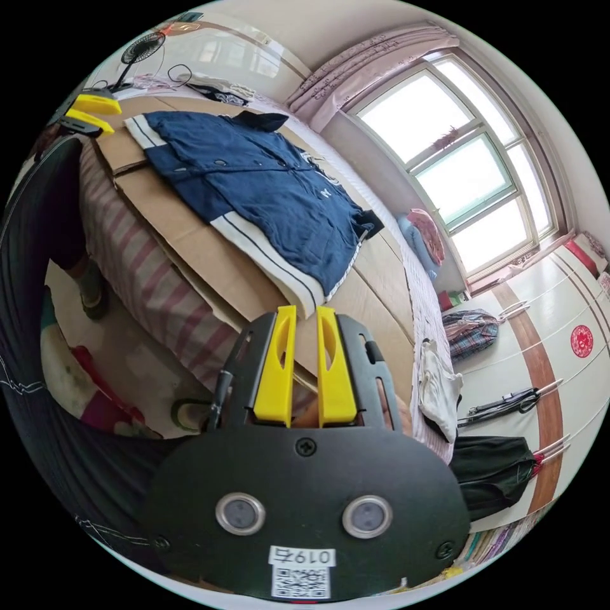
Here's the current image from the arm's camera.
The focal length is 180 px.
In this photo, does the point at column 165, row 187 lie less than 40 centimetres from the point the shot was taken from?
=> yes
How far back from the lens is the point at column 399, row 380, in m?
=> 0.397 metres
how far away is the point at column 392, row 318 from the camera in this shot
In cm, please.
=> 49.0 centimetres
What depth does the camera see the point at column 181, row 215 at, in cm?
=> 19.3 centimetres
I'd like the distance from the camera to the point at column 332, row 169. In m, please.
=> 0.833 metres
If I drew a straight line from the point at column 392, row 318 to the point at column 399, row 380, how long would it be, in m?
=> 0.181 metres
